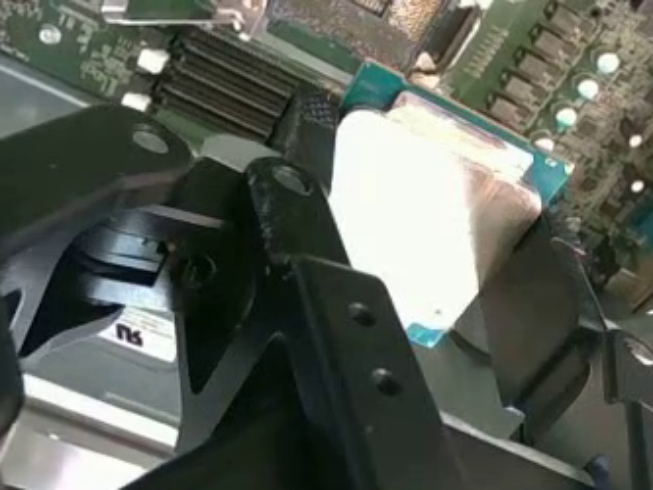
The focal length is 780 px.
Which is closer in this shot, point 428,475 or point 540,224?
point 428,475

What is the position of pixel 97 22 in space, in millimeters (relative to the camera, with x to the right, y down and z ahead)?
(-87, -85, 299)

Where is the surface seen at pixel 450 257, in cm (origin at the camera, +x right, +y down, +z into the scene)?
(2.4, 0.2, 15.0)

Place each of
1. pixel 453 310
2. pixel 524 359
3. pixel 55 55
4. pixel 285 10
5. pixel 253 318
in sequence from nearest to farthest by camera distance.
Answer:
pixel 253 318, pixel 524 359, pixel 453 310, pixel 285 10, pixel 55 55

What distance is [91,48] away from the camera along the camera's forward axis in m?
0.306

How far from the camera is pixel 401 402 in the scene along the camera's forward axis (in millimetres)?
76

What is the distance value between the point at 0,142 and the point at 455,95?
0.779 feet

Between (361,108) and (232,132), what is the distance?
20.0cm

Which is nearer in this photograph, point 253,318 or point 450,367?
point 253,318

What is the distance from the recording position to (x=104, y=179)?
9.3 cm

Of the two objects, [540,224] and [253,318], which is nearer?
[253,318]

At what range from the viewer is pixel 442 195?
14.2 centimetres

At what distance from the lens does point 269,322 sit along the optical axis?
3.61 inches

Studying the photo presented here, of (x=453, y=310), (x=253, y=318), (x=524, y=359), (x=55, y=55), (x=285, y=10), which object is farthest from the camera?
(x=55, y=55)

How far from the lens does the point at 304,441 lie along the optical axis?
2.99 inches

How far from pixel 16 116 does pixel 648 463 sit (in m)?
0.263

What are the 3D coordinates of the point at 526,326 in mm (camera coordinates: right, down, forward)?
(35, 14, 136)

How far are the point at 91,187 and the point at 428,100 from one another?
6.5cm

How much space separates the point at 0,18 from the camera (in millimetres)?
302

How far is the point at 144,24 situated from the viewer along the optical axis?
29.2cm

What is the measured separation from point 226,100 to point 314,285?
23.8 cm

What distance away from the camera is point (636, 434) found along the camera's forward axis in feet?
0.302

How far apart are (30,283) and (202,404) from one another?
0.027 meters
